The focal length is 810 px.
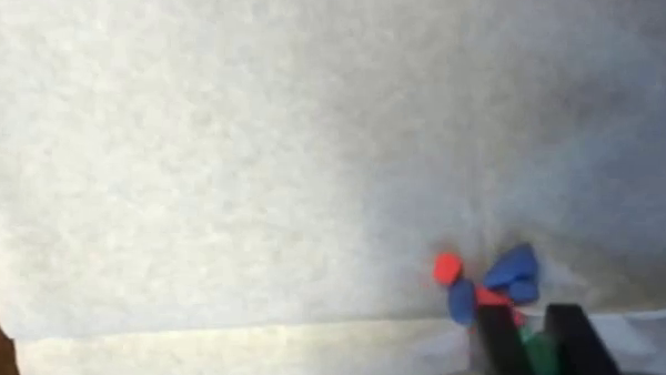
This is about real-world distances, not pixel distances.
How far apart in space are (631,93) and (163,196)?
105 mm

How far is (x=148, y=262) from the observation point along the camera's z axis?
19.6 cm

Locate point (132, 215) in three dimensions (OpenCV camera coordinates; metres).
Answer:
(-0.046, 0.007, 0.192)

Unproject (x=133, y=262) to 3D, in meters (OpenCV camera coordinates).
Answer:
(-0.047, 0.018, 0.196)

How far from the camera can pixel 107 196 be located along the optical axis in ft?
0.627

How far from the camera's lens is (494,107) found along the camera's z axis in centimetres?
17.3

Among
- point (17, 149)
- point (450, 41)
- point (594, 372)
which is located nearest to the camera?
point (594, 372)

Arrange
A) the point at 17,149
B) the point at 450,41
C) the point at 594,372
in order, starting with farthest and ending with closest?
the point at 17,149 > the point at 450,41 > the point at 594,372

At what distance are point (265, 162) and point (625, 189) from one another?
0.260 feet

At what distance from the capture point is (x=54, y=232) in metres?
0.196

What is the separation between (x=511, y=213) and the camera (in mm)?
181

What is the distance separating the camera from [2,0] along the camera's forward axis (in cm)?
17.7

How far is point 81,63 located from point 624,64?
113mm

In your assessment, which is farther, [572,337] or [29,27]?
[29,27]

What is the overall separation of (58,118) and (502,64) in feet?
0.318

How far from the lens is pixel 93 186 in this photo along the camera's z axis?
191 mm

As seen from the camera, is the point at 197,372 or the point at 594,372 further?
the point at 197,372

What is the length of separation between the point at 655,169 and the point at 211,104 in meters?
0.097

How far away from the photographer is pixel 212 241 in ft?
0.630

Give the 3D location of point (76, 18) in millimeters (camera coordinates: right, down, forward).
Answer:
(-53, -35, 177)

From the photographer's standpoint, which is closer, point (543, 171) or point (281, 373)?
point (543, 171)

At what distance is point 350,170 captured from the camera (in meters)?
0.182
